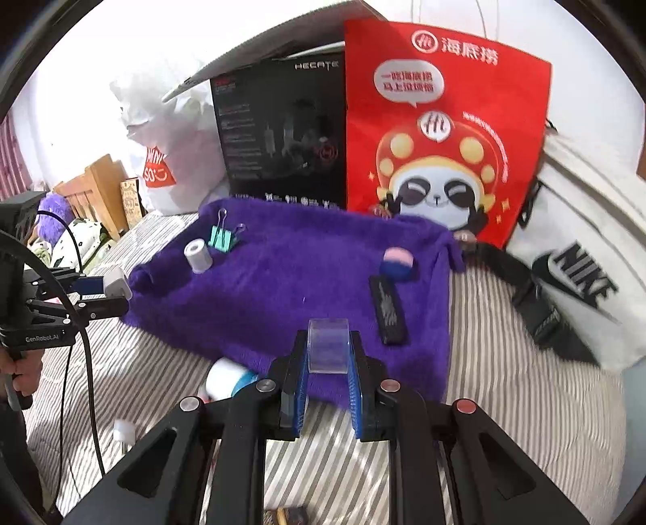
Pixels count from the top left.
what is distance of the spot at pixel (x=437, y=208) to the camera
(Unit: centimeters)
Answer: 27.3 centimeters.
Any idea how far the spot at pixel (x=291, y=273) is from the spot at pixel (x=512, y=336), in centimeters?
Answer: 25.8 centimeters.
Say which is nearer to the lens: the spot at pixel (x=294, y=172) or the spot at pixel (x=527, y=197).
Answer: The spot at pixel (x=527, y=197).
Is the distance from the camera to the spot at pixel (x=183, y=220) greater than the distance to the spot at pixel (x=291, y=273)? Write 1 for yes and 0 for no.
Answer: 1
